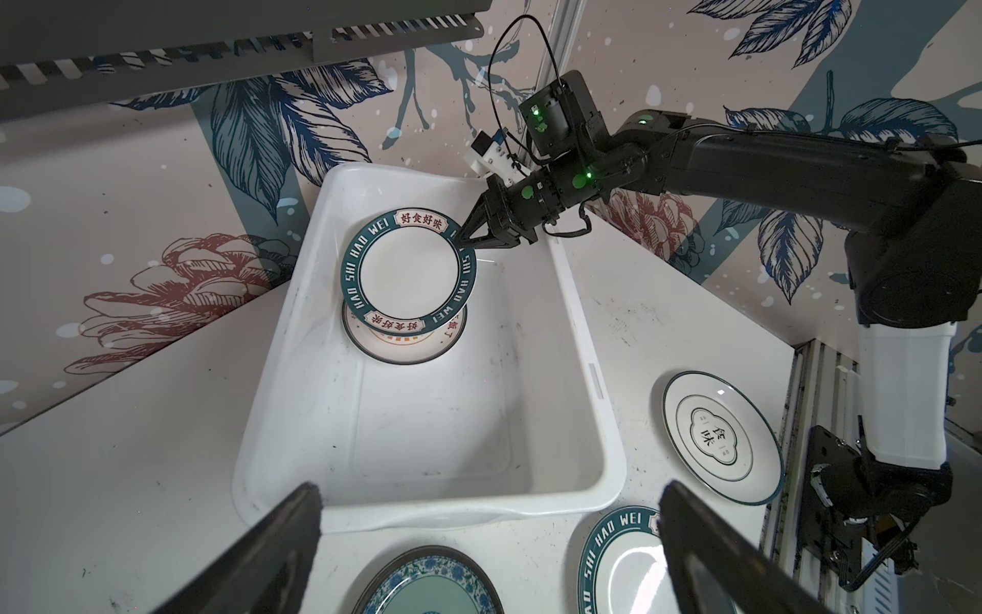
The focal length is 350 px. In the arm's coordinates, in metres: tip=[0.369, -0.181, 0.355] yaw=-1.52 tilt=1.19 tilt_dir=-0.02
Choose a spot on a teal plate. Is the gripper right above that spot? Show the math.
Teal plate: pixel (431, 580)
Where the gripper would land: (429, 589)
Error right in the picture ~ 0.002 m
Error up in the picture ~ 0.006 m
Picture right, in the arm's axes = (cos(yaw), sin(yaw)) = (cos(-1.52), sin(-1.52)) = (0.051, -0.999)
Picture up, in the arm's axes = (-sin(yaw), cos(yaw)) = (0.999, 0.051)
Move = error right * picture right + error up * picture up = 0.002 * (0.051, -0.999) + 0.006 * (0.999, 0.051) = (0.006, -0.002) m
Goal = tip + move = (0.369, -0.181) + (0.006, -0.002) = (0.375, -0.183) m
Distance to move = sqrt(0.006**2 + (-0.002)**2) = 0.006 m
Lined up (within 0.02 m)? 0.006 < 0.02, so yes
